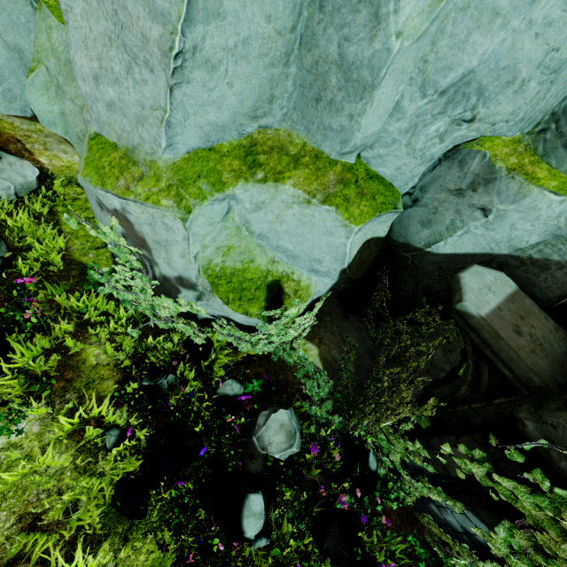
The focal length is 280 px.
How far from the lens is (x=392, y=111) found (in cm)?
328

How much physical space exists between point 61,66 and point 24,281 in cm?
420

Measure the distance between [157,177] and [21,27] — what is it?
4.89 m

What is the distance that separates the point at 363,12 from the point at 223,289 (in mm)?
3322

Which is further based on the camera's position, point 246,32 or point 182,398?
point 182,398

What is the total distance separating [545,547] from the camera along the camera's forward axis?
2.62m

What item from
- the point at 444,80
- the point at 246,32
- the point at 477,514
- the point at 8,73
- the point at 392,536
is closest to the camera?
the point at 246,32

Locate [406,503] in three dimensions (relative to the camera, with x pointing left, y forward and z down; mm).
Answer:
(-1861, 4301, 3340)

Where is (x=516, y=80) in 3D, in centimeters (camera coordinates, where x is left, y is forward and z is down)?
(-233, 284, -204)

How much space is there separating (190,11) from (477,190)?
3411mm

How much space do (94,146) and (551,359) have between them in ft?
19.6

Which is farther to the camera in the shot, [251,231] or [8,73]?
[8,73]

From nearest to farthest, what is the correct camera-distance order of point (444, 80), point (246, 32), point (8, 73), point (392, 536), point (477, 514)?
point (246, 32) < point (444, 80) < point (477, 514) < point (392, 536) < point (8, 73)

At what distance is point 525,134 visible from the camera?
3.25 meters

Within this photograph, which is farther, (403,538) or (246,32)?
(403,538)

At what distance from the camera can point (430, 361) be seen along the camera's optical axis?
21.0ft

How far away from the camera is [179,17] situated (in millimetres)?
2400

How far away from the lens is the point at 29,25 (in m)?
5.28

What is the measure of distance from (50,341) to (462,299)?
5023mm

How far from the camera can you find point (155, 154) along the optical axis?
355 centimetres

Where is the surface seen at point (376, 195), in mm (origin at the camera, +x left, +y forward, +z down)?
(-1240, 3797, -1181)

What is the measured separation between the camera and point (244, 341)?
468cm

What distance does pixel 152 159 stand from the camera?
3.59 meters
